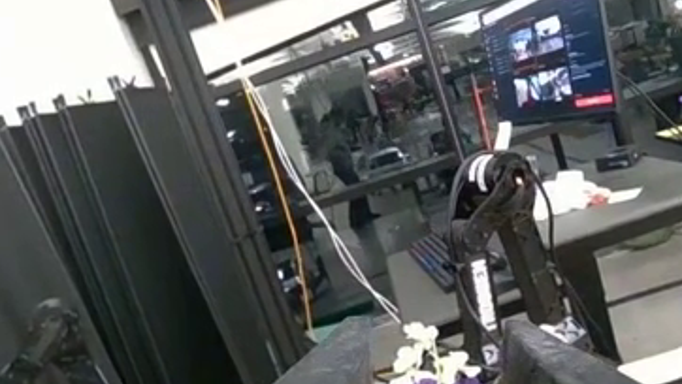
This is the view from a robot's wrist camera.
How much farther point (266, 213) is than point (170, 270) from the camera: 74 cm.
Of point (654, 187) and point (362, 200), the more distant from the viewpoint is point (362, 200).
Point (626, 345) is at a depth of 263 cm.
As the crow flies, point (362, 200) to point (654, 187) is 238 cm.
